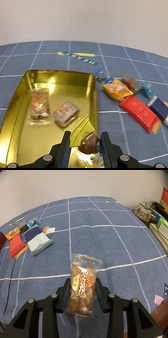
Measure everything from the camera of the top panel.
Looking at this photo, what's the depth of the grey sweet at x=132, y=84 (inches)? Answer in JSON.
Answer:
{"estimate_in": 12.7}
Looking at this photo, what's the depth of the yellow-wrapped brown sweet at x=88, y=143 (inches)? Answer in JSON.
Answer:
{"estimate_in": 3.9}
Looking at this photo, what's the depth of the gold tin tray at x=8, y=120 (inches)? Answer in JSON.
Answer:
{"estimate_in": 7.7}
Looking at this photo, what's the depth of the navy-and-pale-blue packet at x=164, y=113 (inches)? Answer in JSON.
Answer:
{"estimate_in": 10.8}
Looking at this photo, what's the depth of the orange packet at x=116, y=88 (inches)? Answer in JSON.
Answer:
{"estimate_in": 11.8}
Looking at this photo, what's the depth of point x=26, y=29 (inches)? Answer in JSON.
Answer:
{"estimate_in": 18.2}
